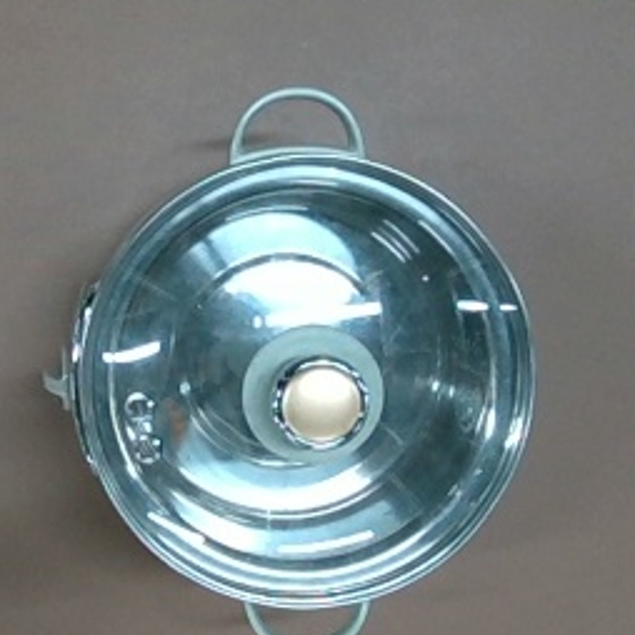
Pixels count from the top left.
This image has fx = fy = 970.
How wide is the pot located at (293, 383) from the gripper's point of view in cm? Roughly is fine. Approximately 26 cm
